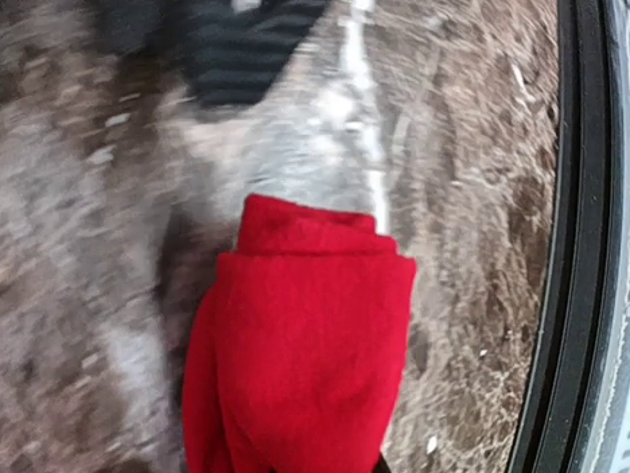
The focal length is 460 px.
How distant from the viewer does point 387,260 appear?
78 millimetres

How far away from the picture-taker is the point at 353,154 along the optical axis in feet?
0.396

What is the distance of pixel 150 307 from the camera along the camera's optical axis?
9.6 centimetres

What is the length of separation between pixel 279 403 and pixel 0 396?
0.062m

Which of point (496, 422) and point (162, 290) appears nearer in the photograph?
point (162, 290)

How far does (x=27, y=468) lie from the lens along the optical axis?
0.081 metres

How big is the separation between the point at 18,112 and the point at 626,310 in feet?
0.784

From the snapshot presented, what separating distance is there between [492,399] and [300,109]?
11.1 centimetres

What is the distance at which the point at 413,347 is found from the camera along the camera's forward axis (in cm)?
12.8

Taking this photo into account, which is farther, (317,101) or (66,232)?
(317,101)

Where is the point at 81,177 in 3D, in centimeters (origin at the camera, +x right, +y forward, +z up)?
(-5.0, 9.0, 1.2)

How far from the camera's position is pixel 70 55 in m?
0.089

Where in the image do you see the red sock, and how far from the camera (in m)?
[303,369], 0.075 m

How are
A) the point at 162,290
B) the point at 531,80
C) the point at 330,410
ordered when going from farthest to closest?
the point at 531,80 → the point at 162,290 → the point at 330,410

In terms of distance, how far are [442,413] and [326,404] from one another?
7.4 cm

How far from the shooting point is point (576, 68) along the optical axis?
17.8 centimetres

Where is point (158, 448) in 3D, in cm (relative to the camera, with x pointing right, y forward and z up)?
(-3.6, 9.5, -4.9)

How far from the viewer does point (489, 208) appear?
0.143m
